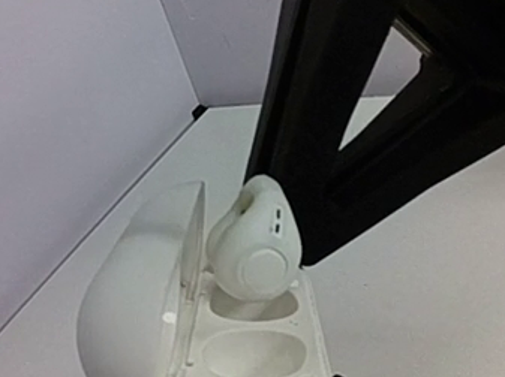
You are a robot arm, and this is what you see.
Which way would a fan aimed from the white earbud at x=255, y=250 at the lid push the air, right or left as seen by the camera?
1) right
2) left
2)
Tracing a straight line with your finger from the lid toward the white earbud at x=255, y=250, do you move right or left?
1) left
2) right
2)
